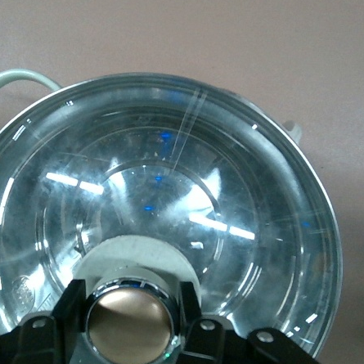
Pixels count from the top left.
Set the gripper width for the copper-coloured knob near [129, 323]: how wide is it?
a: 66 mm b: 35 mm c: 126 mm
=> b
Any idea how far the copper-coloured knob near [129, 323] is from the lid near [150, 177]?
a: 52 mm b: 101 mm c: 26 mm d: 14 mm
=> b
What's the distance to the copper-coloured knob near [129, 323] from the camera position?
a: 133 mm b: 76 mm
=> a
